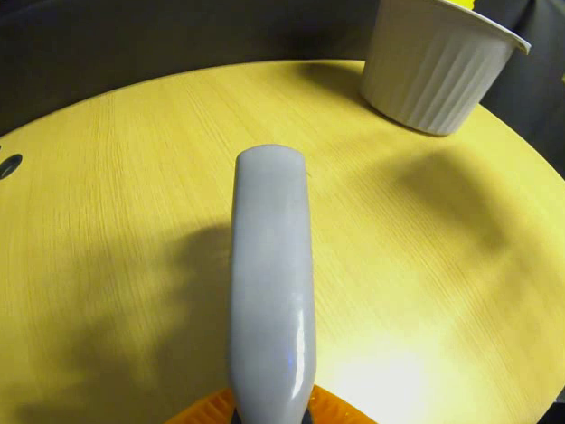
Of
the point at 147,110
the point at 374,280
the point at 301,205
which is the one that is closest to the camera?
the point at 301,205

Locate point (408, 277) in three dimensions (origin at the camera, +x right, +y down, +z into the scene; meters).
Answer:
(0.091, 0.050, 0.189)

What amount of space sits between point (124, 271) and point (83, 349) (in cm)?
6.6

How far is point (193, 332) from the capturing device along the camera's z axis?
0.149m

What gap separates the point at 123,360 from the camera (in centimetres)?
13.1

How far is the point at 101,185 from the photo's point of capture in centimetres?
20.5

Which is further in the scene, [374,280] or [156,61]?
[156,61]

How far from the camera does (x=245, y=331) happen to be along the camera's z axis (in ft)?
0.294

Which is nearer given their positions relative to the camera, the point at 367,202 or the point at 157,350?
the point at 157,350

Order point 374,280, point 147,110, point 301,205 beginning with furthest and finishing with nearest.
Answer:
point 147,110
point 374,280
point 301,205

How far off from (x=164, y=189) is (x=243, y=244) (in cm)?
12.9

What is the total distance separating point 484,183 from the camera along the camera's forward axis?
0.893ft

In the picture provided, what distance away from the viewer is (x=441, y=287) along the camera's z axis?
0.613ft

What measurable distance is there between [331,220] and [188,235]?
0.335 ft

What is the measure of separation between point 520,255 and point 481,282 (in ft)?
0.272

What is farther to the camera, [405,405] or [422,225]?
[422,225]

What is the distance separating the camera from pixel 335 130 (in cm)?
27.7

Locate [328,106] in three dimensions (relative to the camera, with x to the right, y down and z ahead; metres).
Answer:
(0.052, -0.137, 0.304)

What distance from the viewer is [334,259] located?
0.190 metres

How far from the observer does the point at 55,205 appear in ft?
0.623

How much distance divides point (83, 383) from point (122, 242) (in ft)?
0.370

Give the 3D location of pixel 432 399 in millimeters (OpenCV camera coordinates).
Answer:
(104, 135, 134)

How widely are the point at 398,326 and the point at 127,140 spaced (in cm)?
28.5
